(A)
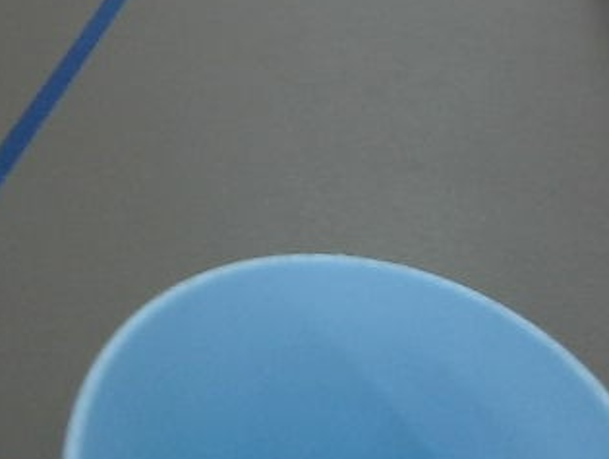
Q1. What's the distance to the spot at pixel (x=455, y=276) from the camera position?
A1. 0.316 metres.

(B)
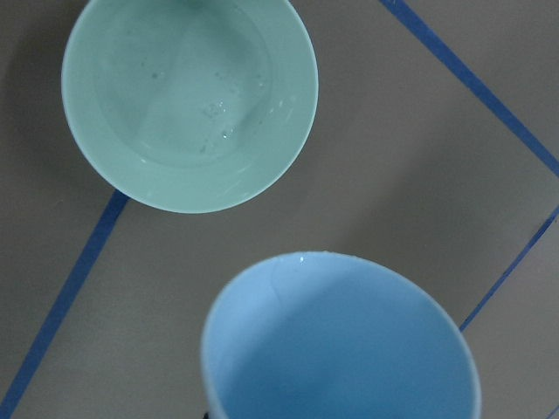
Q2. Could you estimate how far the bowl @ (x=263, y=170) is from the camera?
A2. 0.234 metres.

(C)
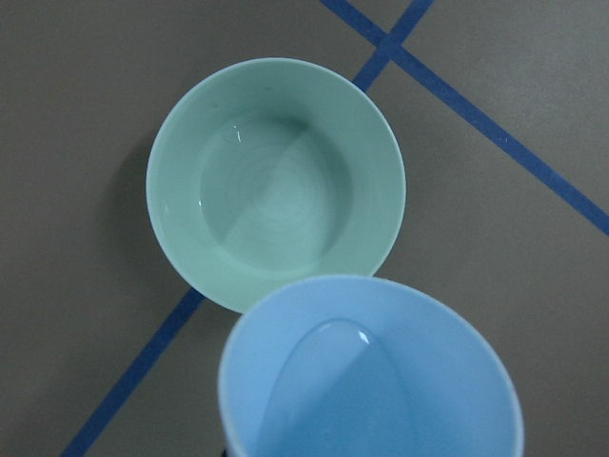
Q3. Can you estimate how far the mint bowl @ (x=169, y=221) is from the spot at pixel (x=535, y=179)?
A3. 0.209 metres.

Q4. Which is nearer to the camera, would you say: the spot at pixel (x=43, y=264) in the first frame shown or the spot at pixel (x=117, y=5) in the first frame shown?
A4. The spot at pixel (x=43, y=264) in the first frame shown.

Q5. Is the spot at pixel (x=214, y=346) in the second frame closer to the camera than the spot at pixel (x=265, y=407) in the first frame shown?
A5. Yes.

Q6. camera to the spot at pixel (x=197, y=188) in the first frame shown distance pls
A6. 0.334 metres.

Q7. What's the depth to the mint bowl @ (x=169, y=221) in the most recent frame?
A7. 0.214 metres.

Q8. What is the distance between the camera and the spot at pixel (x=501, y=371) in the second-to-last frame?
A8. 0.498 metres.

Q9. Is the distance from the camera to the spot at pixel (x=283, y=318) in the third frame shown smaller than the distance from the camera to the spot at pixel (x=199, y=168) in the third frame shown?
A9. Yes.

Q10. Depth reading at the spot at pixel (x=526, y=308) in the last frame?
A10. 0.260 metres.

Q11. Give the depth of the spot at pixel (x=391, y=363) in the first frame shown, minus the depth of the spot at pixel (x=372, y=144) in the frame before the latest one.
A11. -0.123 metres.

